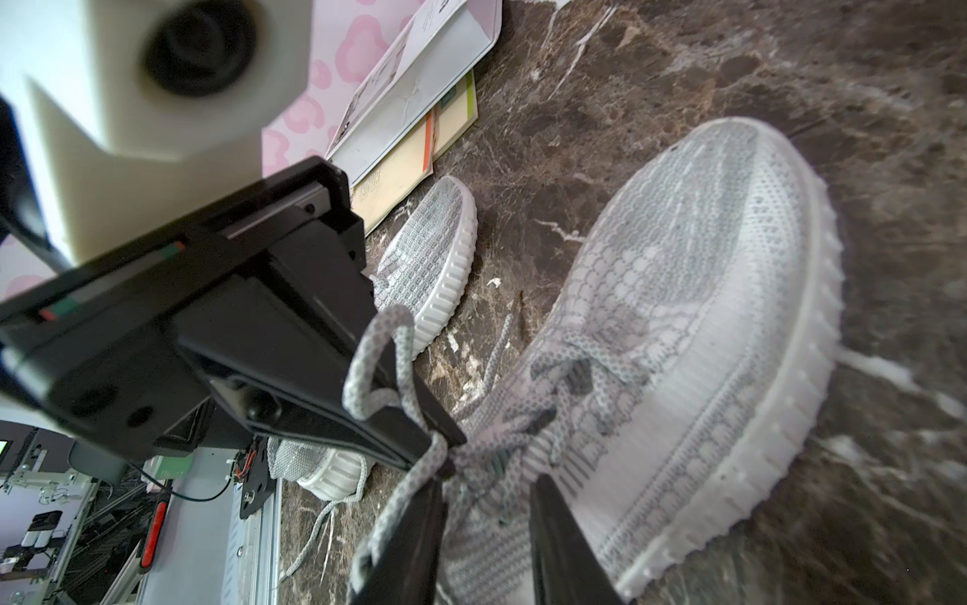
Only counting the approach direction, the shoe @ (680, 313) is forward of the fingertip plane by 0.040 m.
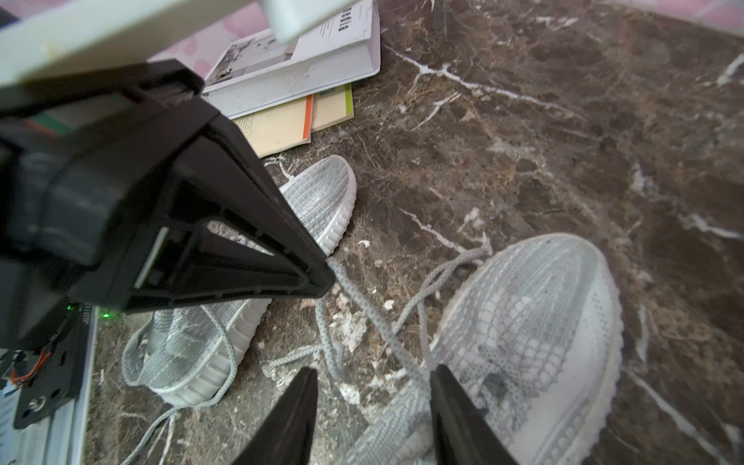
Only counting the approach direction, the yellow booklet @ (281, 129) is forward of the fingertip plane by 0.317 m.
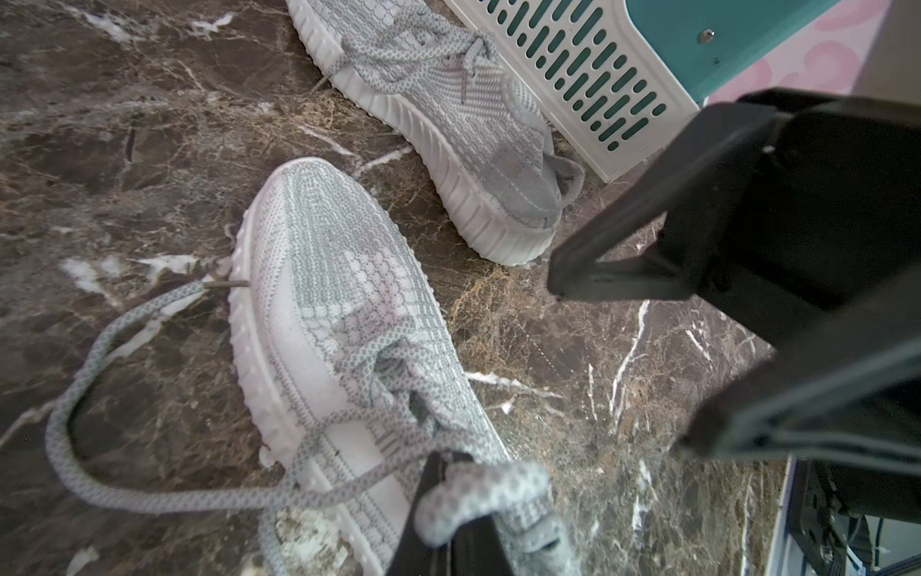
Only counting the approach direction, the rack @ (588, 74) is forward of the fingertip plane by 0.252 m.
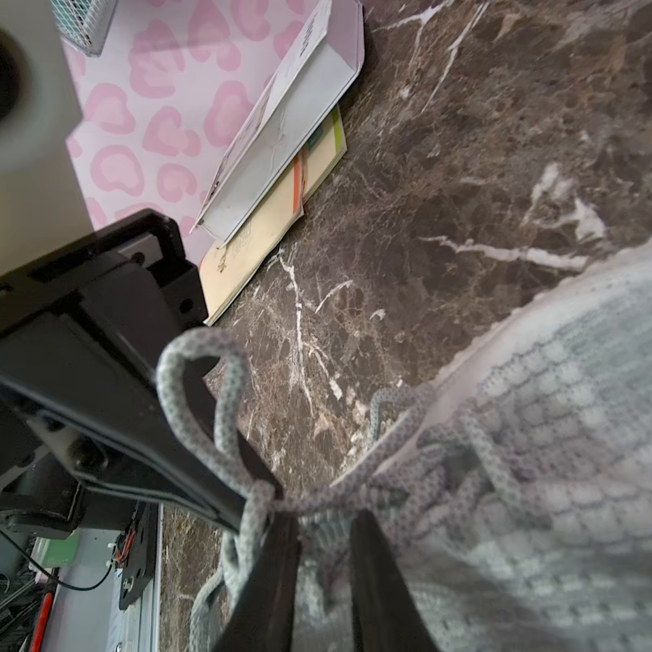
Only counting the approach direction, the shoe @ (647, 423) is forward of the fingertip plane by 0.013 m.
